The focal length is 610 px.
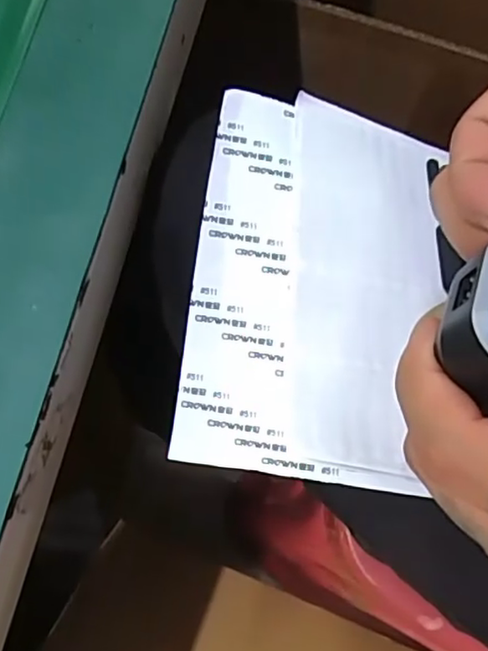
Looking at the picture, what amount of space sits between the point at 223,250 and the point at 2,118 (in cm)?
10.6

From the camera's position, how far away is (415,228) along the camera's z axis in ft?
0.926

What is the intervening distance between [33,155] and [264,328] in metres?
0.118

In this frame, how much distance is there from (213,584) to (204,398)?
1.257 feet

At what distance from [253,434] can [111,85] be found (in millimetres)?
156

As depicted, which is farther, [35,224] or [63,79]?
[63,79]

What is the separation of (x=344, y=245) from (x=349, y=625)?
420 mm

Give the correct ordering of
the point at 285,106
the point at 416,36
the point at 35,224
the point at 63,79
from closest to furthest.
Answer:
the point at 35,224, the point at 63,79, the point at 285,106, the point at 416,36

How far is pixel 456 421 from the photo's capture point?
14.6cm

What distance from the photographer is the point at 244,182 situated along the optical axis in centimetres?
27.0

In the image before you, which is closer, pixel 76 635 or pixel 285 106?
pixel 285 106

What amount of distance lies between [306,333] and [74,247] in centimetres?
10.3

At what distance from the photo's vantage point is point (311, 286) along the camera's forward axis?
10.45 inches

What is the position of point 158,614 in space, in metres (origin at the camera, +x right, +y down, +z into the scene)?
(-0.079, 0.263, 0.542)

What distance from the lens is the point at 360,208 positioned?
0.915ft

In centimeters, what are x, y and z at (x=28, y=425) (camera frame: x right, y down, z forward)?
(-7.6, 3.5, 20.8)

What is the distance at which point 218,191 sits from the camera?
0.267 m

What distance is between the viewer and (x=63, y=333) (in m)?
0.218

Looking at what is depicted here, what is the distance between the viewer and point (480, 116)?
0.176m

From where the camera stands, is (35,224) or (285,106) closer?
(35,224)

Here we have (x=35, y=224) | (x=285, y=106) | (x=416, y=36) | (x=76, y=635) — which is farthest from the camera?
(x=76, y=635)

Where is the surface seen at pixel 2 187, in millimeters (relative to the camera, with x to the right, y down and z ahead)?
(-95, -53, 231)

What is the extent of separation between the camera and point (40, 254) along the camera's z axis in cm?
22.5
